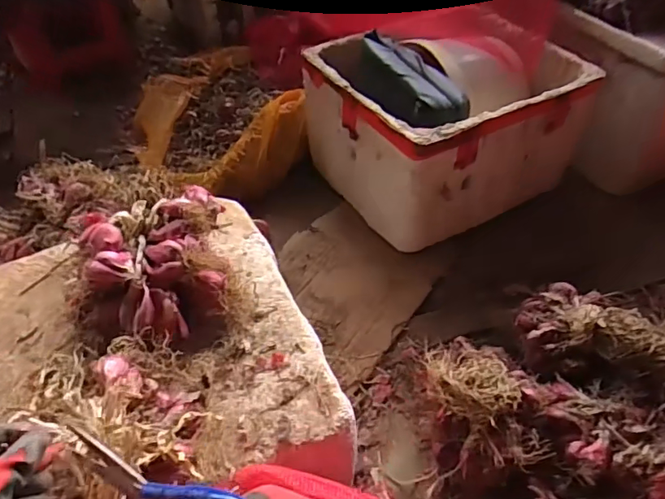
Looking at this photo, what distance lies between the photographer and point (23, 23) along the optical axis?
1401mm

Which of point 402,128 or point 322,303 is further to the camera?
point 322,303

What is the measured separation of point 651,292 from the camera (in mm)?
1109

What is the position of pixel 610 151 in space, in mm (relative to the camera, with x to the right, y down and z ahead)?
(628, -221, 1172)

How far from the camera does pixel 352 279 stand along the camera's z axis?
1050 mm

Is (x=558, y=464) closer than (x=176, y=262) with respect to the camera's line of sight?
No

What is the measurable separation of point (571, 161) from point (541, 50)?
267mm

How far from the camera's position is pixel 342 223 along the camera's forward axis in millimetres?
1141

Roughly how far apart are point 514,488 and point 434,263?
1.572 ft

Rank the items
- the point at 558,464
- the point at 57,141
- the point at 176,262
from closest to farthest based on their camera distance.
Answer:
1. the point at 176,262
2. the point at 558,464
3. the point at 57,141

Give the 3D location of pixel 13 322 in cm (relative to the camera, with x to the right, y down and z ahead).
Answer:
(-38.7, 8.8, 63.0)

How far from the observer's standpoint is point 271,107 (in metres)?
1.223

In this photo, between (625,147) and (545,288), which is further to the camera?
(625,147)

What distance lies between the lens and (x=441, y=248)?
114.1cm

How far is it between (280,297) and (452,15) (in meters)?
0.903

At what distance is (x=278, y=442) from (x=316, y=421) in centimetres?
4.6

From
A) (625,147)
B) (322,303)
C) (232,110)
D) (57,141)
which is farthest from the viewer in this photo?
(57,141)

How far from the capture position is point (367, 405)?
2.939 ft

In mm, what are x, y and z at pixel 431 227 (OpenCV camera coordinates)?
(207, -45, 1089)

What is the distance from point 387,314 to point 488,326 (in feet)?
0.615

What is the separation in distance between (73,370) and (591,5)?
1211 mm

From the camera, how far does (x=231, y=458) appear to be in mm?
530

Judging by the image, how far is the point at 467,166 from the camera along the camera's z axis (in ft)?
3.247
